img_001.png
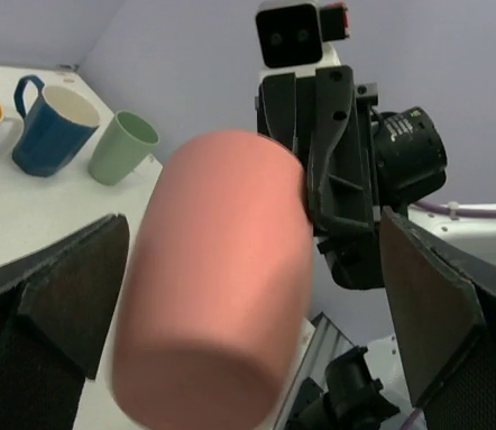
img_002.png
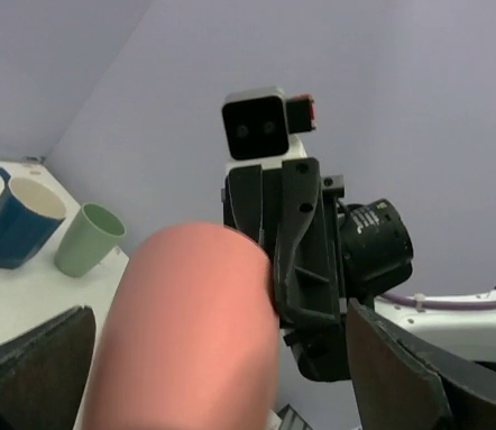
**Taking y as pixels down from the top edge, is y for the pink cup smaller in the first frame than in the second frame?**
yes

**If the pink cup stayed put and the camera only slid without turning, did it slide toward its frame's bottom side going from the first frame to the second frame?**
no

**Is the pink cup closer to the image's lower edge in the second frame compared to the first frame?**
yes

